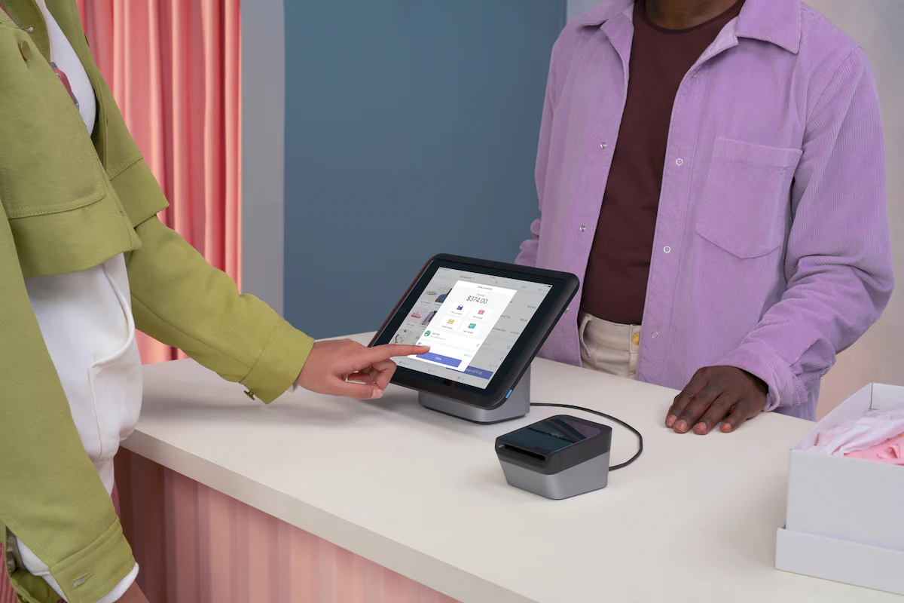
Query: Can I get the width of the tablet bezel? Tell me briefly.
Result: Somewhere near 0.26 meters.
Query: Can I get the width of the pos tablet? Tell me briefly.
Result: Somewhere near 0.26 meters.
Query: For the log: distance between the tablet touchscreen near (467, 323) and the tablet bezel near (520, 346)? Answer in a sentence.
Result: That's roughly 0.10 meters.
